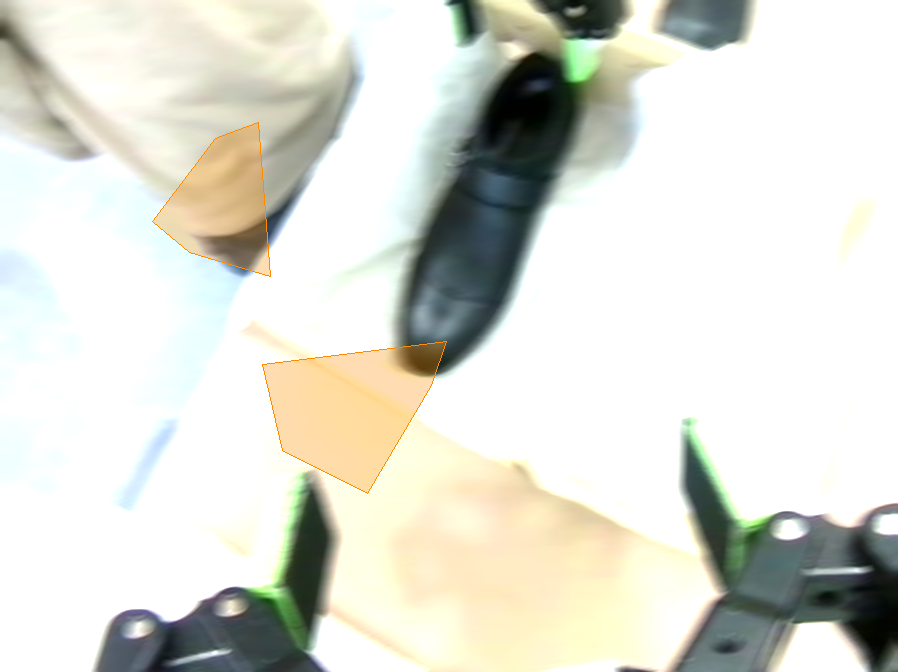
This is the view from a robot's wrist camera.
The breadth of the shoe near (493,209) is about 7.5 cm.
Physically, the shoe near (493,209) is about 26.8 cm in length.
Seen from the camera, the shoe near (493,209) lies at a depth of 48.7 cm.
